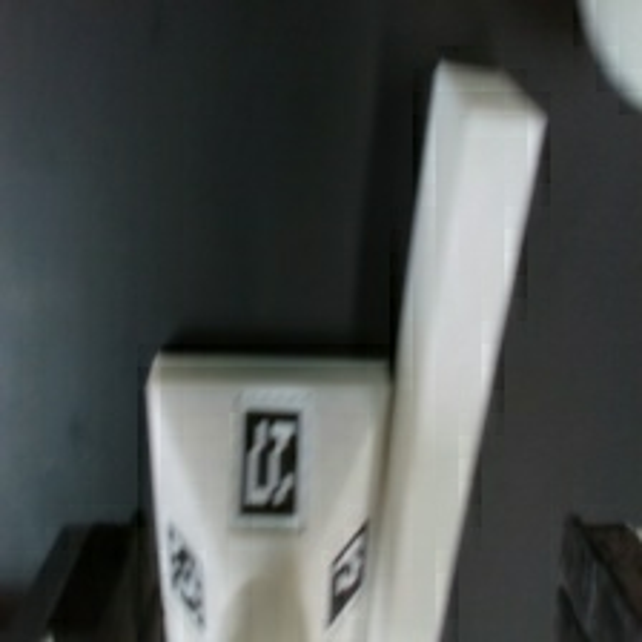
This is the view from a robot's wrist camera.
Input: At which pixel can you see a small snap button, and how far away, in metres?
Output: There isn't a small snap button in this view.
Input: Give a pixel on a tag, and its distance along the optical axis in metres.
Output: [270, 460], 0.162m
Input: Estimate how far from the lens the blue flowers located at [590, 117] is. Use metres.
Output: I'd need a view that shows the blue flowers, and this one doesn't.
